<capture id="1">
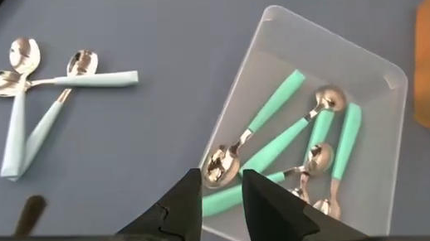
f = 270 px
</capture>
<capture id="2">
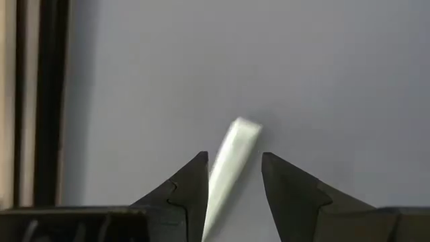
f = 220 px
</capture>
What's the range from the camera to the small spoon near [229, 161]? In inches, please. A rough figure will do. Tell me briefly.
5 in.
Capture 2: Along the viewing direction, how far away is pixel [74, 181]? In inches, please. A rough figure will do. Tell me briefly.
6 in from the camera.
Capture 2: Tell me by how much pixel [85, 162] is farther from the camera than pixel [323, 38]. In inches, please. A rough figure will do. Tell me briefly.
About 1 in.
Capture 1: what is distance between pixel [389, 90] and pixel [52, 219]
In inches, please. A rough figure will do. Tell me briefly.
roughly 16 in
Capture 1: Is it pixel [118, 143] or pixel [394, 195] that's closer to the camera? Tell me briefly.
It's pixel [118, 143].
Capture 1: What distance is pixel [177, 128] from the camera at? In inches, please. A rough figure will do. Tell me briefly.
I'd estimate 12 in.
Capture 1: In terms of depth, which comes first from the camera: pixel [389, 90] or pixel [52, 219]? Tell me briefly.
Pixel [52, 219], I think.
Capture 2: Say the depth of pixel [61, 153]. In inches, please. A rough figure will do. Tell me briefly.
6 in from the camera.
